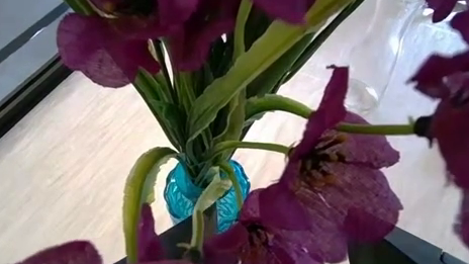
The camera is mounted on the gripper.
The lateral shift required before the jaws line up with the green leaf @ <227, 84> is 1.5 centimeters to the left.
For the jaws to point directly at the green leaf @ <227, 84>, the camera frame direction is up.
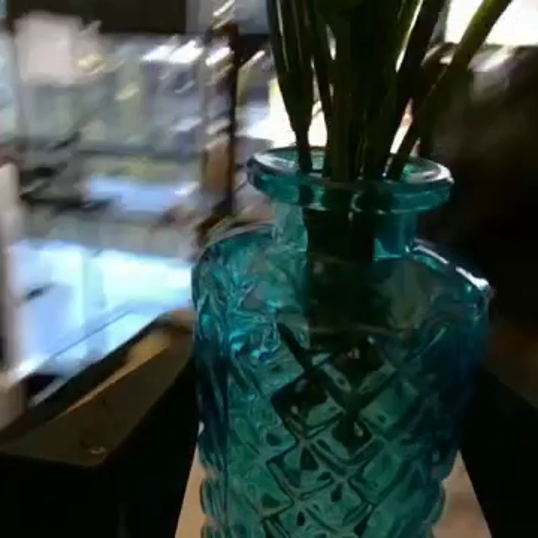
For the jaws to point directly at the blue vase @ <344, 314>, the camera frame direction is up.
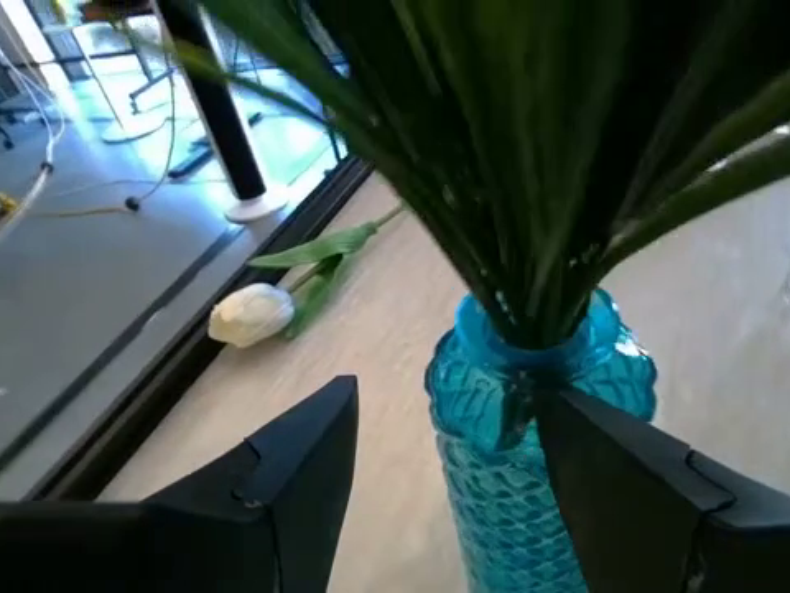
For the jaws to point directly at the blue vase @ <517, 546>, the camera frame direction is down.
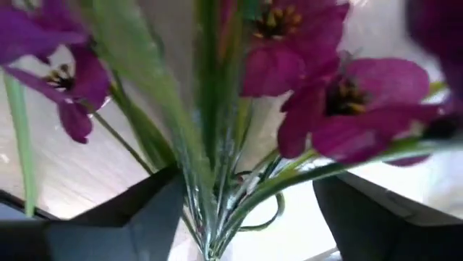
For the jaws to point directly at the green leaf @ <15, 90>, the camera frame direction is up.
